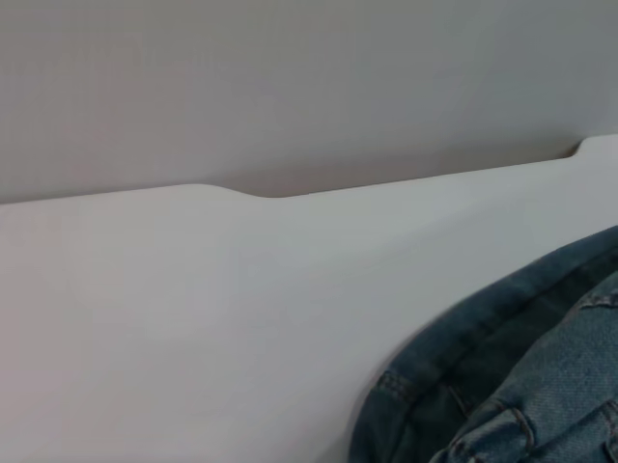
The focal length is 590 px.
> From where the camera stands, is pixel (209,52) or pixel (391,103) closer?
pixel (209,52)
> Pixel (213,399) is how far from the camera? I need it in centimeters. Number only.
29.1
> What depth would a depth sensor at the camera report for pixel (205,375)? I need it in centimeters. Number only.
30.0
> What depth does the camera see pixel (560,264) at? I need it in centimeters. Number only.
42.5
> Determine whether pixel (129,76) is located at a distance greater than 60 cm from the camera.
no
> Kindly provide the distance between pixel (129,76) and pixel (560,264). I need it in centimeters. Number only.
31.6
> Quick one: depth of pixel (459,136)? I need it in centimeters. Number only.
49.6
